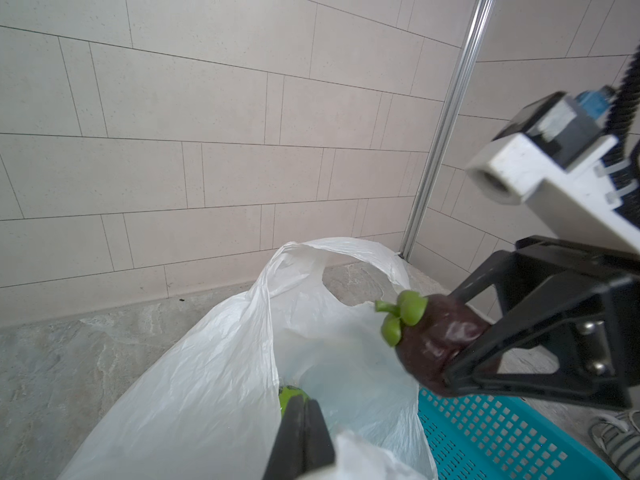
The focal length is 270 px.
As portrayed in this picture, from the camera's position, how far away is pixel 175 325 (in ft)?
1.71

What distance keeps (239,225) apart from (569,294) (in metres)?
0.60

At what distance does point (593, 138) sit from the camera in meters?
0.16

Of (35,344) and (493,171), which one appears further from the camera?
(35,344)

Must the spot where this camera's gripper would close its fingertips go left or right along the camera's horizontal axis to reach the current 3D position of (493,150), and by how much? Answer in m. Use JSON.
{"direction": "right", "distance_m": 0.109}

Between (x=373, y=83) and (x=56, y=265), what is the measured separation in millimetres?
788

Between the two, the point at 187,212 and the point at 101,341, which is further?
the point at 187,212

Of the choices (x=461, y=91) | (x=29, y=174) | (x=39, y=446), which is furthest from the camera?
(x=461, y=91)

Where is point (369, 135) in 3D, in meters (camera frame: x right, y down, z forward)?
(0.127, -0.260, 0.746)

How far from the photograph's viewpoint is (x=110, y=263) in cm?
53.1

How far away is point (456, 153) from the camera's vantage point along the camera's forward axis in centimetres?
85.5

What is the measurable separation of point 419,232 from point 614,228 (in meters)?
0.86

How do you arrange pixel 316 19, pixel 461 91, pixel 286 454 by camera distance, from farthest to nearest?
1. pixel 461 91
2. pixel 316 19
3. pixel 286 454

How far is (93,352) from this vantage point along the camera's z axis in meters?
0.44

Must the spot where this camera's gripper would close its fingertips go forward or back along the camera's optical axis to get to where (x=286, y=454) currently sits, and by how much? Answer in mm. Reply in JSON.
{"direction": "back", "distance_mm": 28}

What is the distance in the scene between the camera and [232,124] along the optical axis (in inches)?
21.86

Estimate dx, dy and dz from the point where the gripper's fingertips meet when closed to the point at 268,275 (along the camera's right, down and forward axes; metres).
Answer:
(-0.037, -0.026, 0.134)

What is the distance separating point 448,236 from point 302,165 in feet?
1.77

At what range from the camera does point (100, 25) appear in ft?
1.31

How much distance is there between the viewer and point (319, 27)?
0.57 metres

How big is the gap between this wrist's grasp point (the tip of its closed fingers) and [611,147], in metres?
0.20

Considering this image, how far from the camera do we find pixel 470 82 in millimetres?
798

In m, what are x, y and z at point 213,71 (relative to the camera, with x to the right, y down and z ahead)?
(-0.202, -0.293, 0.501)

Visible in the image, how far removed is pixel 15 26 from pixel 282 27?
1.330ft

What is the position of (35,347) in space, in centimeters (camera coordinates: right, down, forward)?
(-50.5, 17.6, 42.6)

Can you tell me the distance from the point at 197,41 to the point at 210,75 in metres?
0.05

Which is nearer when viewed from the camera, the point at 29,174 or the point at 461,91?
the point at 29,174
